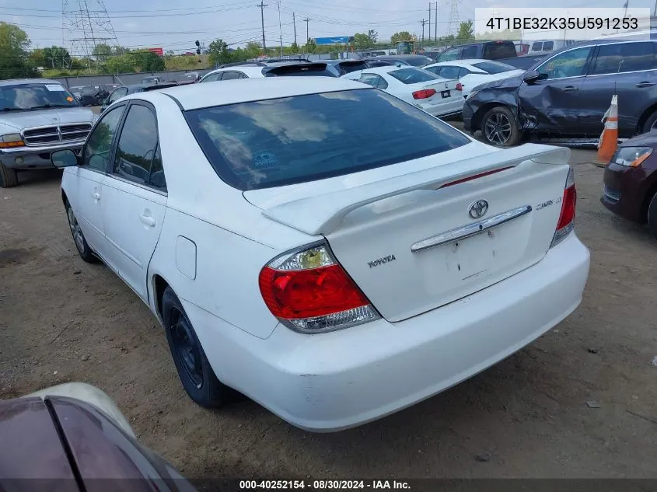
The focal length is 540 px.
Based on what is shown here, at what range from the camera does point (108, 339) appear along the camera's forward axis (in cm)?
385

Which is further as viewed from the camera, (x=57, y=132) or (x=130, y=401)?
(x=57, y=132)

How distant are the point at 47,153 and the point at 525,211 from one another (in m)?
9.07

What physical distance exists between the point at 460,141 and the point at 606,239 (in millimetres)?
2559

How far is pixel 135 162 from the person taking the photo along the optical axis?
334 centimetres

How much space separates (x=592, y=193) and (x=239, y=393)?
525 centimetres

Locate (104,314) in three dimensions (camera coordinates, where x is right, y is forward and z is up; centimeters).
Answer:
(-176, 425, -54)

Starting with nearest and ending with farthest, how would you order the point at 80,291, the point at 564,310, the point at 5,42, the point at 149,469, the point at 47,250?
the point at 149,469 < the point at 564,310 < the point at 80,291 < the point at 47,250 < the point at 5,42

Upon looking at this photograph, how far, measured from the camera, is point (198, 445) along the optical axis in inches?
106

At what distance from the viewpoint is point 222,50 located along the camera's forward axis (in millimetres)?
58125

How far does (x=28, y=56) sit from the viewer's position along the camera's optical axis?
7162 centimetres

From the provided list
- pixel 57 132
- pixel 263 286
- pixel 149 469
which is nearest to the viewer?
pixel 149 469

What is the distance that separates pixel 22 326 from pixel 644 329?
14.5 feet

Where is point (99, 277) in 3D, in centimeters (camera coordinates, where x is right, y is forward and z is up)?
(-212, 500, -30)

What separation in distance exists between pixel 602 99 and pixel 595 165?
1.25m

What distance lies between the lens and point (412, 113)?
10.9ft

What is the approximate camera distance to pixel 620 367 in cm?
303

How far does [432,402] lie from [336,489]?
2.50 ft

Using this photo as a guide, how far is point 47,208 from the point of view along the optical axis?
7965 mm

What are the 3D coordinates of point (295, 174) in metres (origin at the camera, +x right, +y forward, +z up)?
(-0.16, 2.58, 0.34)

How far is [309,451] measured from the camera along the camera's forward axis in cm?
260

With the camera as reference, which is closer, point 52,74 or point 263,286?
point 263,286

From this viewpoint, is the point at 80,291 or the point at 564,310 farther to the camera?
the point at 80,291
